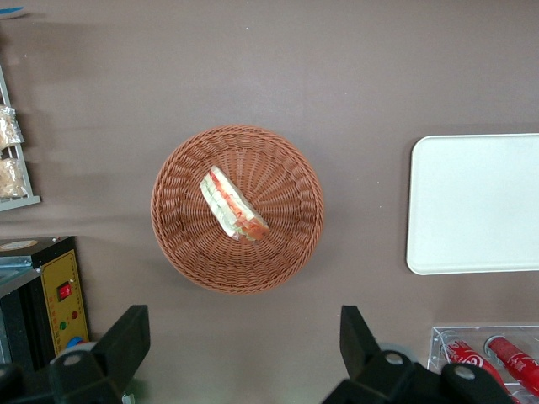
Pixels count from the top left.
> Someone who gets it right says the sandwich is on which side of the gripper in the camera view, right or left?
left
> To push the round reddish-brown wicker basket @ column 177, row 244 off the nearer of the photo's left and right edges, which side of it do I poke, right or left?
right
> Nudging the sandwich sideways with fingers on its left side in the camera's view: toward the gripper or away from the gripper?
toward the gripper
